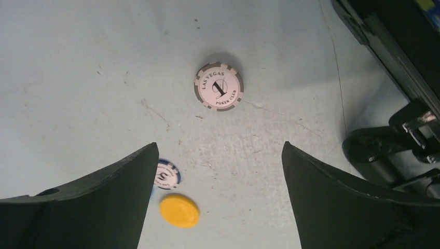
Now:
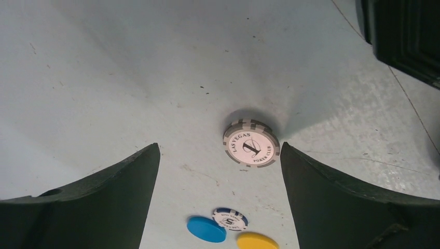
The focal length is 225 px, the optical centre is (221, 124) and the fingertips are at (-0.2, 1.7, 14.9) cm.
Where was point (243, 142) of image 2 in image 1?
[215, 81]
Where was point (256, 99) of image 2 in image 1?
[237, 46]
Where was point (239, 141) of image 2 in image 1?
[211, 79]
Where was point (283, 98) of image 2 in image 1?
[257, 51]
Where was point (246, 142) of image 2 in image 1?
[217, 81]
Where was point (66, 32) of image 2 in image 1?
out of view
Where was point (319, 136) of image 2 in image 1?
[273, 94]
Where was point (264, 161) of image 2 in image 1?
[224, 105]
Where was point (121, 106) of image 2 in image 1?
[106, 15]
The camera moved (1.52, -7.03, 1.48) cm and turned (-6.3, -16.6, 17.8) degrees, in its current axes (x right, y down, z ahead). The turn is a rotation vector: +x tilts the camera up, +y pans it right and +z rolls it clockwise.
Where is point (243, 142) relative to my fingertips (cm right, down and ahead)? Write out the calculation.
Same point in image 1: (215, 81)
Lens distortion: small
Corrected for the turn = (215, 81) rotated by (6.3, 16.6, -17.8) degrees = (263, 47)
Parallax in y = 47 − 142 = -95 px
Pixels from centre = 47 − 124 = -77 px
Depth = (focal length × move down − pixels from centre × move ahead) ÷ parallax = (225 × (-7.03) − (-77) × 1.48) ÷ (-95) = (-1581.75 − (-113.96)) ÷ (-95) = -1467.79 ÷ (-95) = 15.5 cm
Right of the camera = (x − centre x) × depth ÷ focal length = (243 − 221) × 15.5 ÷ 225 = 1.5 cm
Down from the camera = (y − centre y) × depth ÷ focal length = (142 − 124) × 15.5 ÷ 225 = 1.2 cm
From the fingertips = (right, down, depth) − fingertips = (1.5, 1.2, 15.5) − (-0.2, 1.7, 14.9) = (1.7, -0.5, 0.6) cm
Between the fingers? maybe
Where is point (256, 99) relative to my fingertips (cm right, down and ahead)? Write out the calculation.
Same point in image 1: (237, 46)
Lens distortion: small
Corrected for the turn = (237, 46) rotated by (6.3, 16.6, -17.8) degrees = (275, 1)
Parallax in y = 1 − 99 = -98 px
Pixels from centre = 1 − 124 = -123 px
Depth = (focal length × move down − pixels from centre × move ahead) ÷ parallax = (225 × (-7.03) − (-123) × 1.48) ÷ (-98) = (-1581.75 − (-182.04)) ÷ (-98) = -1399.71 ÷ (-98) = 14.3 cm
Right of the camera = (x − centre x) × depth ÷ focal length = (256 − 221) × 14.3 ÷ 225 = 2.2 cm
Down from the camera = (y − centre y) × depth ÷ focal length = (99 − 124) × 14.3 ÷ 225 = -1.6 cm
From the fingertips = (right, down, depth) − fingertips = (2.2, -1.6, 14.3) − (-0.2, 1.7, 14.9) = (2.4, -3.3, -0.6) cm
Between the fingers? no
